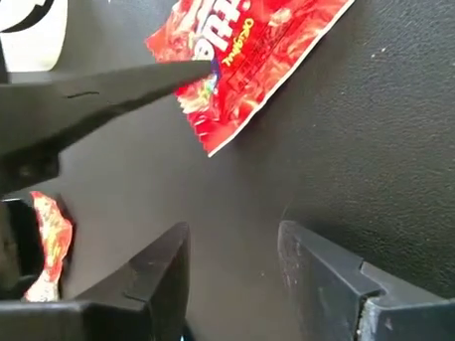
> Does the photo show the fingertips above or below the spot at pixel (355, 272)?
above
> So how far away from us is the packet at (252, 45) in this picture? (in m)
0.114 meters
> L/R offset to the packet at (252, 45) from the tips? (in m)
0.005 meters to the right
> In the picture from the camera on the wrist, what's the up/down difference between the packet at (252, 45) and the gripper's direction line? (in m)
0.060 meters up
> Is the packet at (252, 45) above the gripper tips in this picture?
yes
